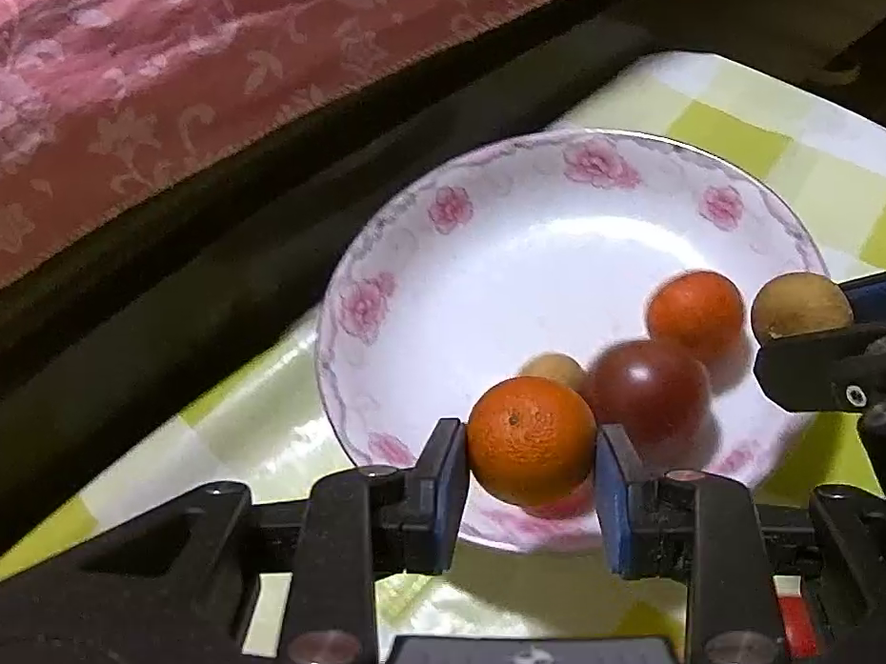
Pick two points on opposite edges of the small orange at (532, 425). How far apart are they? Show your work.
Physical size: about 2.8 cm
Edges: (521, 508), (539, 376)
Size in pixels = sqrt((539 - 521)^2 + (508 - 376)^2) = 133 px
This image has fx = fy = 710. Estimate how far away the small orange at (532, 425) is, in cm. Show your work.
Distance from the camera = focal length * physical size / size in pixels = 710 * 2.8 / 133 = 14.9 cm
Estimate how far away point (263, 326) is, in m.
0.289
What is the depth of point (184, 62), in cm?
22.9
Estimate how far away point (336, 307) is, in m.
0.254
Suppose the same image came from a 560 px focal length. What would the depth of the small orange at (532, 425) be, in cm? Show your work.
Distance from the camera = focal length * physical size / size in pixels = 560 * 2.8 / 133 = 11.8 cm
